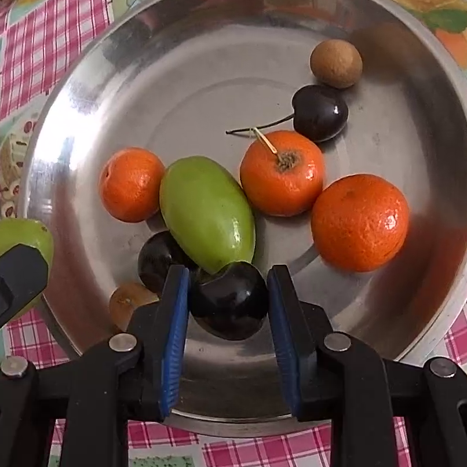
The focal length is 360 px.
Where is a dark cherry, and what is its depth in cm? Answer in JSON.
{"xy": [227, 303], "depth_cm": 10.8}
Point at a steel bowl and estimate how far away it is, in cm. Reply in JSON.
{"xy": [211, 57], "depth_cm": 19.9}
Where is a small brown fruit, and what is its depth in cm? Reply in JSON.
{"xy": [336, 65], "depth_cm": 15.6}
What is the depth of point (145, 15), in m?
0.190
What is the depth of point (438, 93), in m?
0.133
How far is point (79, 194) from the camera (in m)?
0.193
